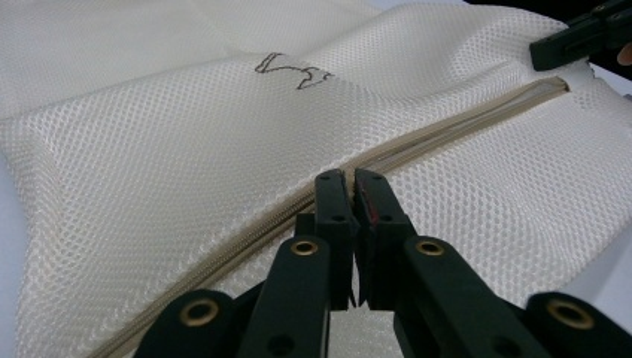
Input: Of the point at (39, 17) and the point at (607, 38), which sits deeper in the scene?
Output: The point at (39, 17).
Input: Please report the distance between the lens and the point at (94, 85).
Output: 10.2 inches.
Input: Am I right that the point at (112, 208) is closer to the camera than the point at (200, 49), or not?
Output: Yep.
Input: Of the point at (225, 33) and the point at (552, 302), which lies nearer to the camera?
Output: The point at (552, 302).
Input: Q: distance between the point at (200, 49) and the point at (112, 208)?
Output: 7.2 inches.
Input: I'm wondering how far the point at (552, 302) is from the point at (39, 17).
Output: 16.8 inches.
